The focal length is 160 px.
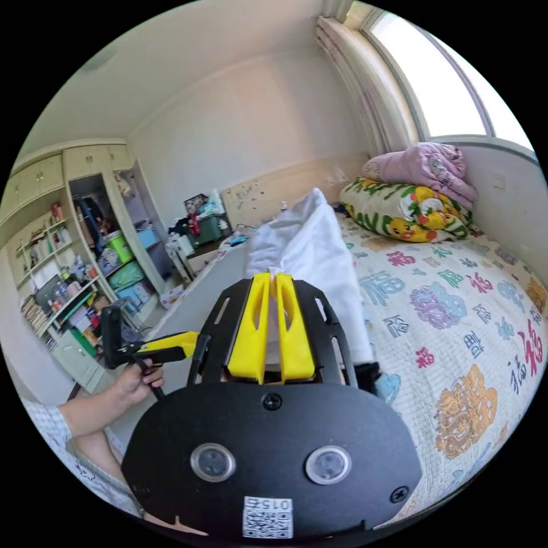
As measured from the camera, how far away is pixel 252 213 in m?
4.081

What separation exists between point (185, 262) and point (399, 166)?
4936 millimetres

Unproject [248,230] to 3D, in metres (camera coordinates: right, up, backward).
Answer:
(-0.610, 1.058, -3.375)

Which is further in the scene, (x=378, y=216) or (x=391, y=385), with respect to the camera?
(x=378, y=216)

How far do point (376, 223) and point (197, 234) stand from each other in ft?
13.141

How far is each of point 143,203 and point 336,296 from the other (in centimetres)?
639.6

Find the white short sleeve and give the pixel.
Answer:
(311,252)

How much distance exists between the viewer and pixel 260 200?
394.9 centimetres

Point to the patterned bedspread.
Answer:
[457, 308]

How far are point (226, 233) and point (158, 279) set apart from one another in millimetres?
2717

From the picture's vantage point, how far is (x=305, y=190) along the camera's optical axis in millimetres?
3596

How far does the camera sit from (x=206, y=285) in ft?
6.331

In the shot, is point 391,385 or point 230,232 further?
point 230,232

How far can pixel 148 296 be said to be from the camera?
164.21 inches

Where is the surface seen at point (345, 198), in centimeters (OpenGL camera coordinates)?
(118.6, 139.9, -243.3)

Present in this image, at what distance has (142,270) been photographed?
398.2 cm

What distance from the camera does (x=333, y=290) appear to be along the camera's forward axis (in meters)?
0.494

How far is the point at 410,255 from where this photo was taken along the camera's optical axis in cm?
115.3

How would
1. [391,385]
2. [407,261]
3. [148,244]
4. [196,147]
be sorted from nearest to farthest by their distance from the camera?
1. [391,385]
2. [407,261]
3. [196,147]
4. [148,244]
